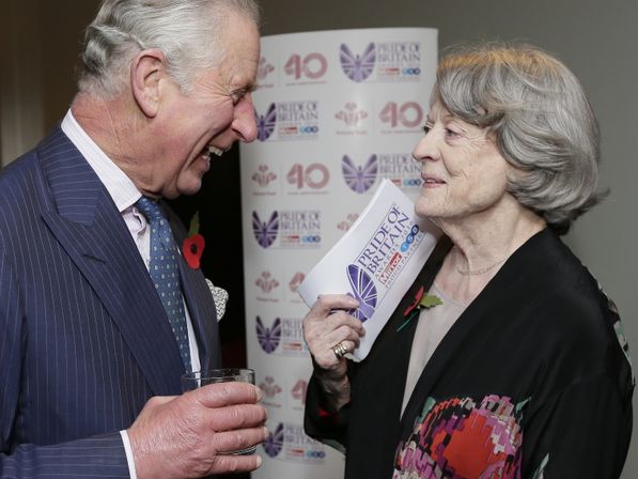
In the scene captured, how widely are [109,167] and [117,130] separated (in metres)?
0.06

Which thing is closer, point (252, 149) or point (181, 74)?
point (181, 74)

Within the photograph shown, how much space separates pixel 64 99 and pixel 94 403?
574 centimetres

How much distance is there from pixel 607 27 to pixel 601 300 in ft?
6.72

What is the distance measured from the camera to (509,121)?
1663 mm

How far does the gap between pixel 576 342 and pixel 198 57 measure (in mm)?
773

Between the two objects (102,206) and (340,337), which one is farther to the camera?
(340,337)

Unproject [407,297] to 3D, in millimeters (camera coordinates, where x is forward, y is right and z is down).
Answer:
(1911, 183, 121)

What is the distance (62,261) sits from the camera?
1367mm

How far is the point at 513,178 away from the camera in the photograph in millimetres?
1695

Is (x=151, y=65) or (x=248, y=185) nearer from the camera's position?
(x=151, y=65)

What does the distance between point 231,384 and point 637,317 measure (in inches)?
93.1

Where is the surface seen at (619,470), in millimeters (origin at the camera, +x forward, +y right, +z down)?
(1530, 489, 378)

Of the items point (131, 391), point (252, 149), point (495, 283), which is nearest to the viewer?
point (131, 391)

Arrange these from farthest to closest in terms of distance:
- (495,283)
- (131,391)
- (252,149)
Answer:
(252,149) > (495,283) > (131,391)

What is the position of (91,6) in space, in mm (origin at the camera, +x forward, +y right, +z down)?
(6362, -1613, -1648)

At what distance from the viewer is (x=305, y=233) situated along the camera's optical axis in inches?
115

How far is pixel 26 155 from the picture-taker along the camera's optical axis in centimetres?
151

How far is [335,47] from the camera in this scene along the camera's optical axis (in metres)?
2.87

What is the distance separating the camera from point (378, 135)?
9.46 ft

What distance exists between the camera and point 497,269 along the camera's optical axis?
5.71 ft

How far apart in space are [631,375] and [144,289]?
2.72 feet

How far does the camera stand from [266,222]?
9.80 ft
